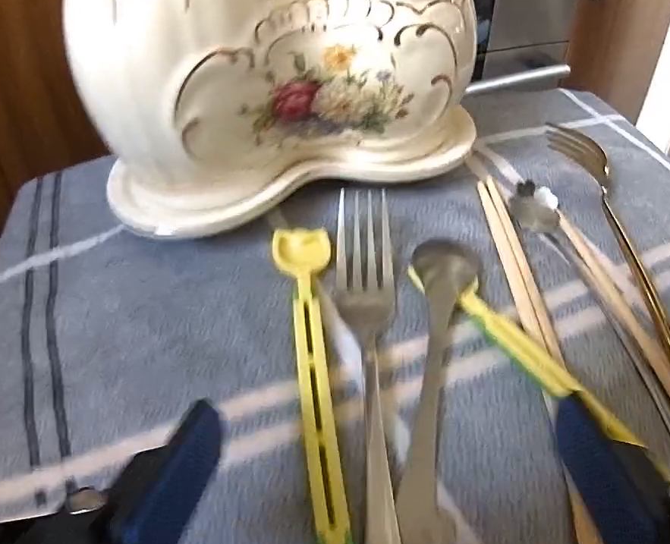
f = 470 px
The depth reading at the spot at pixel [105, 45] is 12.7 cm.
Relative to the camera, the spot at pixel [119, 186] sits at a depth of 20.5 cm.
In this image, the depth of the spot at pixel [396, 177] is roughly 20.5 cm.
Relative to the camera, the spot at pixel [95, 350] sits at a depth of 17.1 cm.
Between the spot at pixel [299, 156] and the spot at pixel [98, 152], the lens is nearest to the spot at pixel [299, 156].
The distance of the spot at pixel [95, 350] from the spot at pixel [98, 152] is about 28.2 cm.
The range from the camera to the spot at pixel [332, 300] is 18.5 cm.
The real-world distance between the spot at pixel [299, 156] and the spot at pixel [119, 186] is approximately 8.8 cm.
